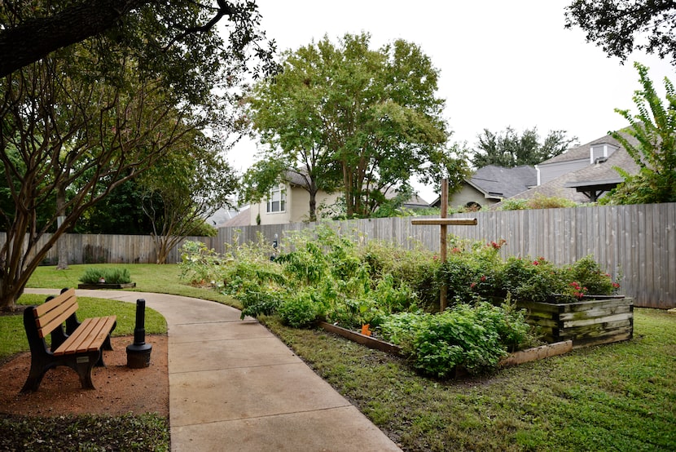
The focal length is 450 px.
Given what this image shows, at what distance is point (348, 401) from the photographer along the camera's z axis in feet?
12.8

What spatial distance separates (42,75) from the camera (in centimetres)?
745

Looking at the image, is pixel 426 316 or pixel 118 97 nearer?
pixel 426 316

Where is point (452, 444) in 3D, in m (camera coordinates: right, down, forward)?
(0.78, 1.48, 3.06)

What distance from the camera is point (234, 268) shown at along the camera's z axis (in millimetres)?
10297

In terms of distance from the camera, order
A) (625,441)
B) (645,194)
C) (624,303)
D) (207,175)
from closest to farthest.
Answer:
(625,441) < (624,303) < (645,194) < (207,175)

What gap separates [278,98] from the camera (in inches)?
906

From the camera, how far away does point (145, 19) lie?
222 inches

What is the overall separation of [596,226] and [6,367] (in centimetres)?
1020

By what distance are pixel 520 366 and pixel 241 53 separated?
5116 millimetres

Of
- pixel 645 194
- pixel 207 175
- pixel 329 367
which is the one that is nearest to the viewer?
pixel 329 367

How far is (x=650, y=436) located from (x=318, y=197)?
88.3 ft

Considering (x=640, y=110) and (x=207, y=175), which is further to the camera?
(x=207, y=175)

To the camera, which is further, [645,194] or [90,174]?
[90,174]

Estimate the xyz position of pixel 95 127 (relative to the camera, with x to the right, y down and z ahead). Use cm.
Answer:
(-504, -204, 936)

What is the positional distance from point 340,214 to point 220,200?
609 centimetres

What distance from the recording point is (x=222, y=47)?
6.43 m

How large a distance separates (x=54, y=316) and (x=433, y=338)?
148 inches

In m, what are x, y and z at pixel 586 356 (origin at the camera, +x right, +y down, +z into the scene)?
(2.86, 1.50, 5.18)

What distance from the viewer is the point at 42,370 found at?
3.94 m

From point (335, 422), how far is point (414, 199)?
3398 cm

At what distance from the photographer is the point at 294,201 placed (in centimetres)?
2895

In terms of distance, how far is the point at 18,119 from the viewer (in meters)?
7.45
